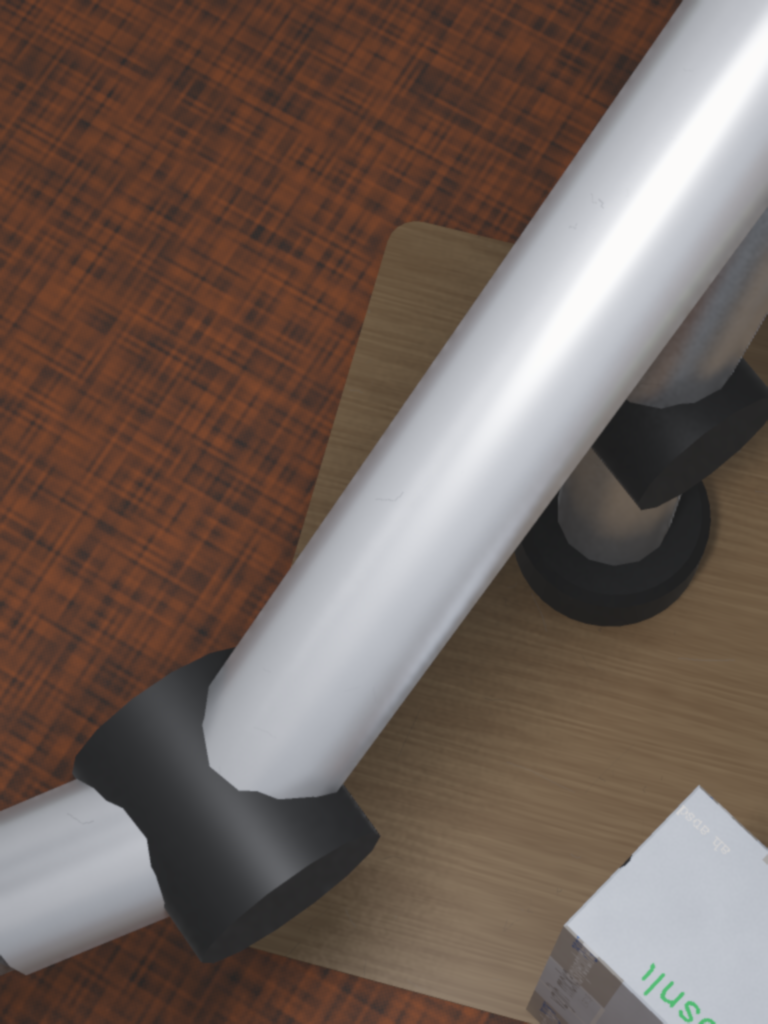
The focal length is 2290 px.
The depth at point 21,844 is 62 cm.
Given point 704,918 and point 651,269, the farther one from the lens is point 704,918.
Judging by eye, point 157,911 is 63 cm from the camera.
The depth of point 565,156 is 101 cm.
The depth at point 566,724 is 92 cm.
